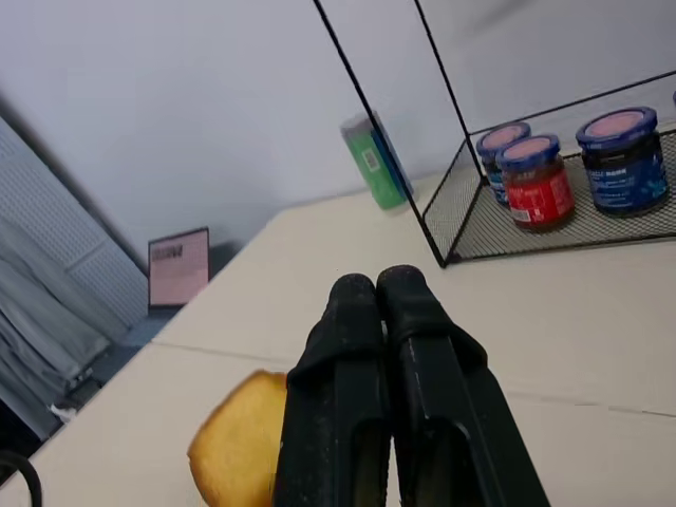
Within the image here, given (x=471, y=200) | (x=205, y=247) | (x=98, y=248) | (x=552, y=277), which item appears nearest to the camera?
(x=552, y=277)

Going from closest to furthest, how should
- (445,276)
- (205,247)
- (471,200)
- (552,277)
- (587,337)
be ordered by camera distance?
(587,337) → (552,277) → (445,276) → (471,200) → (205,247)

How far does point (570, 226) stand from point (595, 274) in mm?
74

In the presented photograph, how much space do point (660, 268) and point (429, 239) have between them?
18.7 cm

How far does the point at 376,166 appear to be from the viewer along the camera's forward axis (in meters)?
0.56

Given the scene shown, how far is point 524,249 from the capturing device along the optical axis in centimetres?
39.6

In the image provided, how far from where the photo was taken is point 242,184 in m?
0.89

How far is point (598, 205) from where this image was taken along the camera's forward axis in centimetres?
37.6

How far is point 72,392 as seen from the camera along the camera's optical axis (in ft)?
3.74

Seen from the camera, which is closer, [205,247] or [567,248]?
[567,248]

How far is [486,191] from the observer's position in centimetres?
51.8

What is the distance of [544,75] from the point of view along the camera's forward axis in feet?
1.56

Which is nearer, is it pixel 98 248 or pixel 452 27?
pixel 452 27

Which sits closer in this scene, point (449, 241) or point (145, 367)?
point (449, 241)

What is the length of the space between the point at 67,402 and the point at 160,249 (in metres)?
0.43

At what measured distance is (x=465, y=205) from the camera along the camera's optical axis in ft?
1.70

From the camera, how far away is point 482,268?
0.41 meters

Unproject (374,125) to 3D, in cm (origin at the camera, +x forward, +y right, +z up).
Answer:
(36.7, 3.7, 11.5)

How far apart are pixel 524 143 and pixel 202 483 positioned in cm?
40.7

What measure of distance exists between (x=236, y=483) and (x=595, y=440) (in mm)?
233

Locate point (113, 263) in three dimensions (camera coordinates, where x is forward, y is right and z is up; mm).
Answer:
(1350, -712, -28)

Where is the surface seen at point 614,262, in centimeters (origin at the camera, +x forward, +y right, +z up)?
(33.2, 22.7, -0.6)

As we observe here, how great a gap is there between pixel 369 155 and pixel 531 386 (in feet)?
1.19
